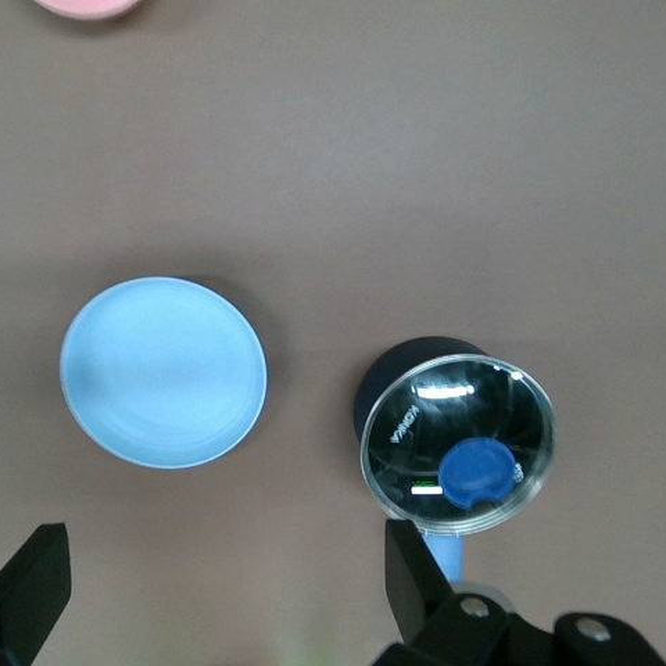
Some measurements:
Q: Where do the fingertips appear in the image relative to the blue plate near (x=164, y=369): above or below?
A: The fingertips appear below the blue plate near (x=164, y=369) in the image.
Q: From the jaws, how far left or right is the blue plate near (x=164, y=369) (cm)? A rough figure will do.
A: Approximately 8 cm left.
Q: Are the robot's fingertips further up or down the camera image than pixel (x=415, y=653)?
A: The robot's fingertips are further up in the camera image.
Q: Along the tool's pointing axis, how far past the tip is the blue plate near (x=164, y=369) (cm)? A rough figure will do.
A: Approximately 38 cm.
